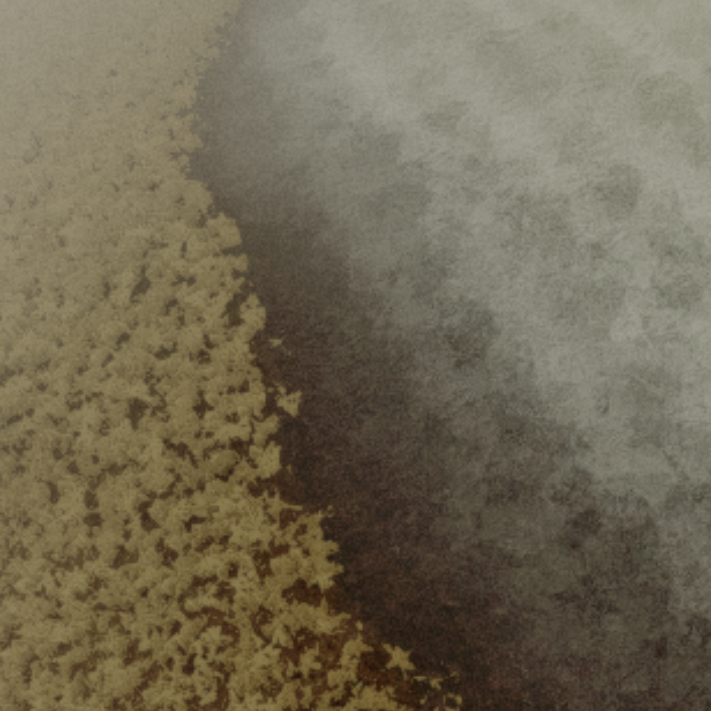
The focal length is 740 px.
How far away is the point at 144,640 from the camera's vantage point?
11.9m

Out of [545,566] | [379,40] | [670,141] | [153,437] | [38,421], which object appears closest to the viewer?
[545,566]

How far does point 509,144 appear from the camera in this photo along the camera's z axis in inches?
688

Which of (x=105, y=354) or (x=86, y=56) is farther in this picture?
(x=86, y=56)

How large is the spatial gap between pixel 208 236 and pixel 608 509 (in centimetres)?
1048

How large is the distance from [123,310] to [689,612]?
11716 millimetres

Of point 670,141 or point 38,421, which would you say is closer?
point 38,421

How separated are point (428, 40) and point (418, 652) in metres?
16.7

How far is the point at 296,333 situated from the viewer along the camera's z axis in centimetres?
1517

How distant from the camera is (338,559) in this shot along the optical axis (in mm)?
12316

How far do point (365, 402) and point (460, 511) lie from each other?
268 cm

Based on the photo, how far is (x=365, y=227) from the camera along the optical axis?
16641 mm

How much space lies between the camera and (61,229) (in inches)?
702

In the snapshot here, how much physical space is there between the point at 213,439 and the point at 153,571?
8.01 feet

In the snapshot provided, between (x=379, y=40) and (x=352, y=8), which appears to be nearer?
(x=379, y=40)

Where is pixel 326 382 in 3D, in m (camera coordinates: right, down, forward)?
(-0.55, 0.41, 14.34)

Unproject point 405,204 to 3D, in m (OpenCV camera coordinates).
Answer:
(1.15, -3.59, 16.87)

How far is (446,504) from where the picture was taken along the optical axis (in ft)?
41.0

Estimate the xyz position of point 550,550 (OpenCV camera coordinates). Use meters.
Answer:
(2.95, 2.84, 11.79)

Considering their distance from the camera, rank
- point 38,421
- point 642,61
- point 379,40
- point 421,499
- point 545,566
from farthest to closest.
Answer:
point 379,40 → point 642,61 → point 38,421 → point 421,499 → point 545,566

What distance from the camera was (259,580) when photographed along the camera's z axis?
12.4 metres

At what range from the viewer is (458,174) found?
17.2m

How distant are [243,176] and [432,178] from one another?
4.95 meters
